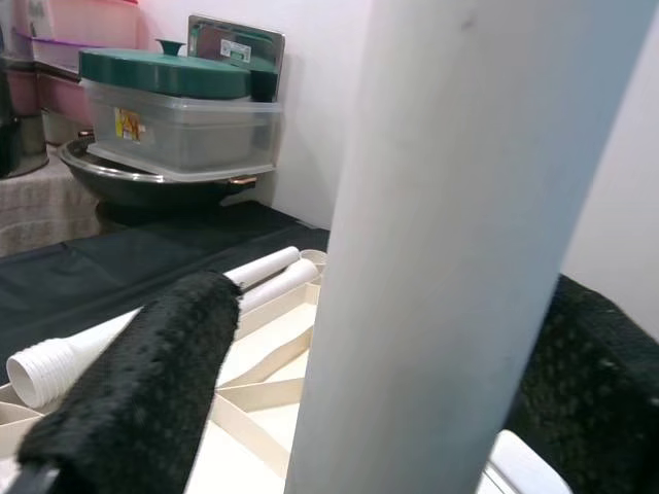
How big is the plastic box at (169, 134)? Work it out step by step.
Actual size ≈ 33.1 cm
Endpoints: (94, 125), (274, 147)
Size in the image = √((274 - 94)² + (147 - 125)²) = 181 px
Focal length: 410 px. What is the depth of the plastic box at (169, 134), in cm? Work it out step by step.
Distance from the camera = focal length × actual size / size in the image = 410 × 33.1 / 181 = 75.0 cm
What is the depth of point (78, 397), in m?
0.055
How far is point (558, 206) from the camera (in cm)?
5.9
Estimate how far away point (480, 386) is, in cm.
6.9
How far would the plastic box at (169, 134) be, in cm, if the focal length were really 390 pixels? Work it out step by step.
Distance from the camera = focal length × actual size / size in the image = 390 × 33.1 / 181 = 71.3 cm
